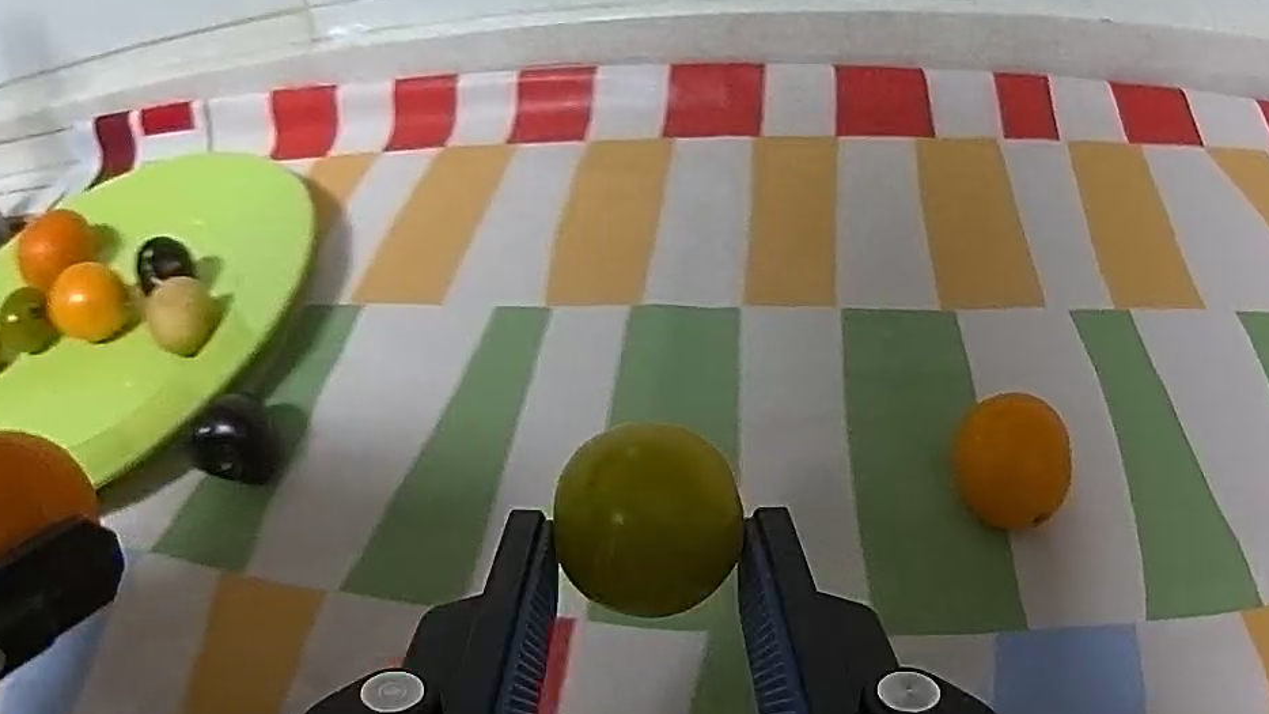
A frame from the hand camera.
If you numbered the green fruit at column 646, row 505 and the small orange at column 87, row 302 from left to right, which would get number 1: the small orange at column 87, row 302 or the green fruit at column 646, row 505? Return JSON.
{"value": "the small orange"}
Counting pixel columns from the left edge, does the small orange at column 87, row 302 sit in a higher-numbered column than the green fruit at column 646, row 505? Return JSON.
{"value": "no"}
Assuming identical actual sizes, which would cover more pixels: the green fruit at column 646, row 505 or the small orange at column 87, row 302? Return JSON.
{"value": "the green fruit"}
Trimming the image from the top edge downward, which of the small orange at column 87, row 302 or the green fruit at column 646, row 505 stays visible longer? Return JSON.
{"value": "the green fruit"}
